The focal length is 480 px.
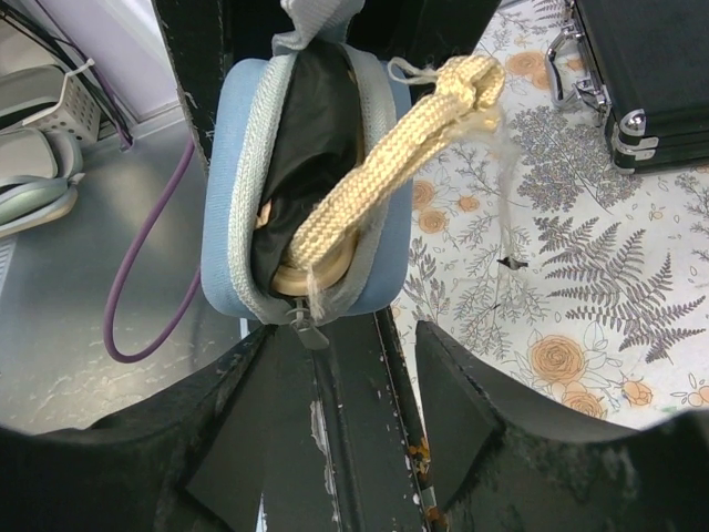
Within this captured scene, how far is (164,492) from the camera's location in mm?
57

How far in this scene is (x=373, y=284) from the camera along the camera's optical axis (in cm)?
11.7

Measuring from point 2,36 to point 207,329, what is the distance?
29.41 inches

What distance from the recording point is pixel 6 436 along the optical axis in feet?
0.119

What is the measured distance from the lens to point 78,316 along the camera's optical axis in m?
0.547

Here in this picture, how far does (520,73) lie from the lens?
55.2cm

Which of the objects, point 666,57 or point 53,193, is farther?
point 53,193

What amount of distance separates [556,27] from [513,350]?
16.65 inches

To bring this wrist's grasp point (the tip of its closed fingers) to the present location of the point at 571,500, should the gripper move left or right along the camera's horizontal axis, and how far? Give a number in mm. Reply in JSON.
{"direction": "right", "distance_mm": 25}

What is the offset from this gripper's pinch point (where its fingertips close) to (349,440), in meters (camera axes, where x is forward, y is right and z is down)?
(0.229, -0.002, 0.119)

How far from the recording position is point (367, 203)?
0.094m

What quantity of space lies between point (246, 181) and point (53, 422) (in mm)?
499

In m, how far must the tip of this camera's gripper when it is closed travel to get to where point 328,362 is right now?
0.279

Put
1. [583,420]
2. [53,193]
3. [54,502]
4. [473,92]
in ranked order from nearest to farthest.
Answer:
[54,502] < [583,420] < [473,92] < [53,193]

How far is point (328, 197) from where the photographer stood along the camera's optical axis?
0.095 metres

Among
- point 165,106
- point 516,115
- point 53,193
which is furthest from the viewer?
point 165,106

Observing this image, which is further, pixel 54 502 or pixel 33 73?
pixel 33 73

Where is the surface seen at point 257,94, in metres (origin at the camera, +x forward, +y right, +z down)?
(0.108, -0.022, -0.038)

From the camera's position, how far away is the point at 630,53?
42.6cm

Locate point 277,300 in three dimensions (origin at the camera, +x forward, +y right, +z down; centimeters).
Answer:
(11.1, -1.8, 0.8)

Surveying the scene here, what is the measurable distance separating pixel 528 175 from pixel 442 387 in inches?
16.31

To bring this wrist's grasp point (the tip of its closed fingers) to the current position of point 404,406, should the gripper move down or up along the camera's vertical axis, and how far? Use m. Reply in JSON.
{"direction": "down", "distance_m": 0.093}

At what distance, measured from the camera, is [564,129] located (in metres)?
0.489

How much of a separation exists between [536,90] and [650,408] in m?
0.354

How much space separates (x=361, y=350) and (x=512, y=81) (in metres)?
0.358

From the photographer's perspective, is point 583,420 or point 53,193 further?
point 53,193

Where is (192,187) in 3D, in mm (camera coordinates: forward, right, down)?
(607, -206, -99)
